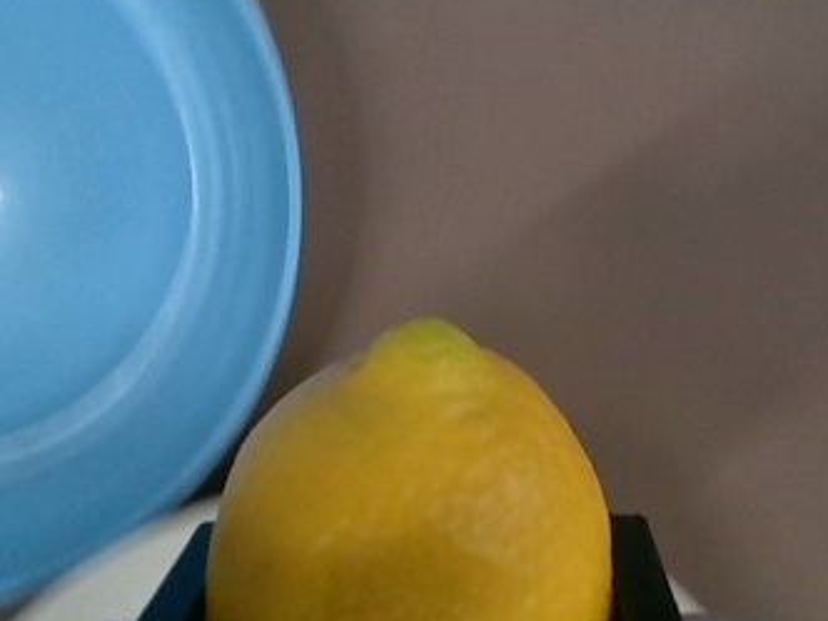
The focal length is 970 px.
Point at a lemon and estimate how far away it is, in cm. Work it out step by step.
Position in the image: (410, 559)
Endpoints: (210, 561), (609, 561)
Size in the image = 609 − 210 = 399 px
Actual size ≈ 5.2 cm
Depth = focal length × actual size ÷ size in the image = 970 × 5.2 ÷ 399 = 12.6 cm
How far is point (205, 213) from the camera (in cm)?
23.3
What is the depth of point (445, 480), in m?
0.12
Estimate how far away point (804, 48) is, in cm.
25.1
